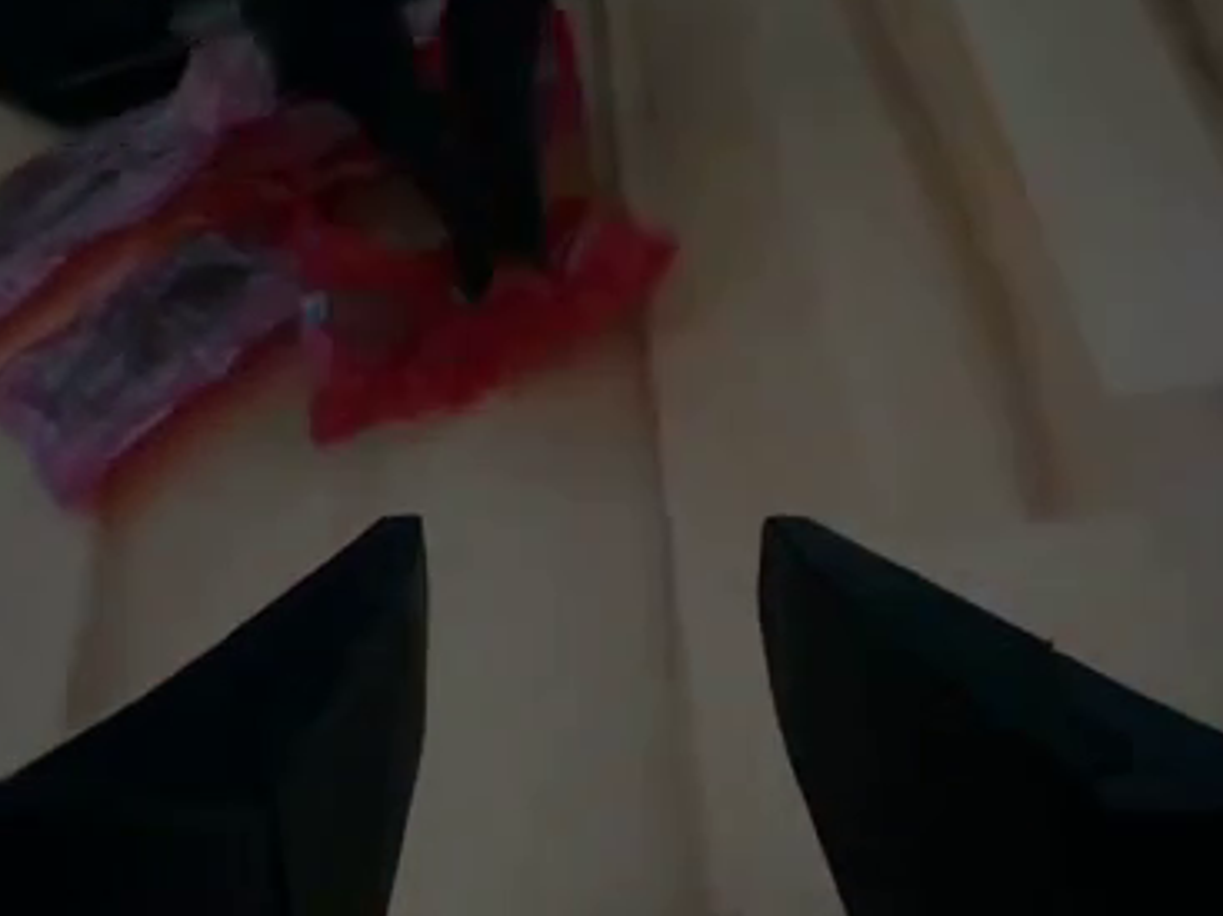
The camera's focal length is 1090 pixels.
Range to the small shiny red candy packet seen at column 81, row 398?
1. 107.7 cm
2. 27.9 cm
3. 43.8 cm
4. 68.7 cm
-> 2
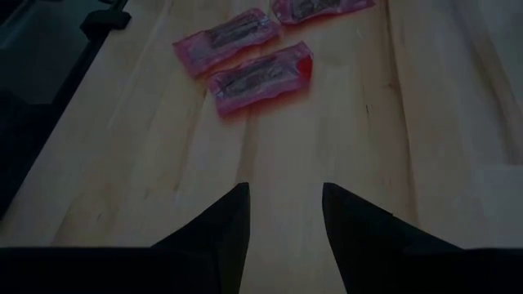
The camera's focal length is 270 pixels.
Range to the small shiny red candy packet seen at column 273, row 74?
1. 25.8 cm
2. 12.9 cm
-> 1
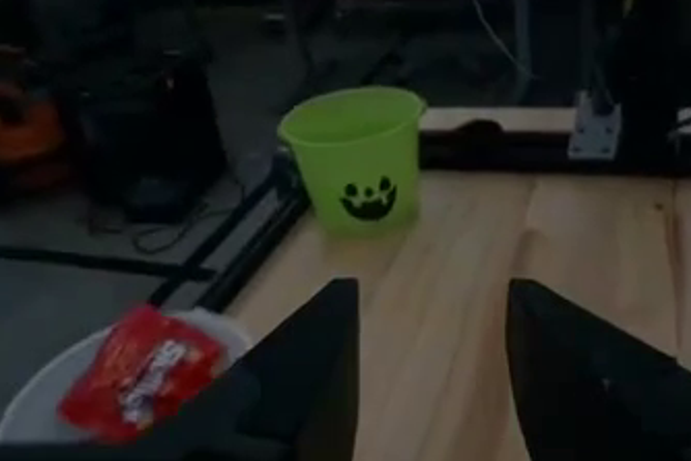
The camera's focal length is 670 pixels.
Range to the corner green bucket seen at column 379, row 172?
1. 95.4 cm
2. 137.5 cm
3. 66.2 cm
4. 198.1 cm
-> 3
